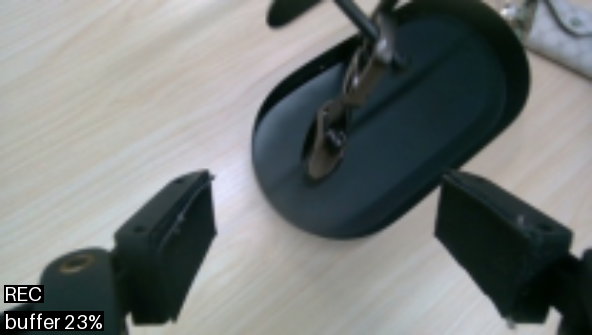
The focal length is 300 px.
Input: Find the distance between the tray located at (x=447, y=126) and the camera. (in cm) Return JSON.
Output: {"result_cm": 30.3}
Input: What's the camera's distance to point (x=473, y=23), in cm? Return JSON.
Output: {"result_cm": 32.0}
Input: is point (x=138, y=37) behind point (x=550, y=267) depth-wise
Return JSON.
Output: {"result": true}
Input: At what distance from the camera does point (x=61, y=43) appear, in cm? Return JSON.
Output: {"result_cm": 26.8}
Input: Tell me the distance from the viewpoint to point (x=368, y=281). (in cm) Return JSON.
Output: {"result_cm": 26.6}
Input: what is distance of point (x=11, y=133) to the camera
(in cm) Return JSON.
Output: {"result_cm": 24.9}
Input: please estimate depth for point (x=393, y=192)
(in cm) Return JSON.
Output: {"result_cm": 28.4}
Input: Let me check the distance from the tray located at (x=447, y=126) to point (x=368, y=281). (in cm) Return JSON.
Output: {"result_cm": 17.1}
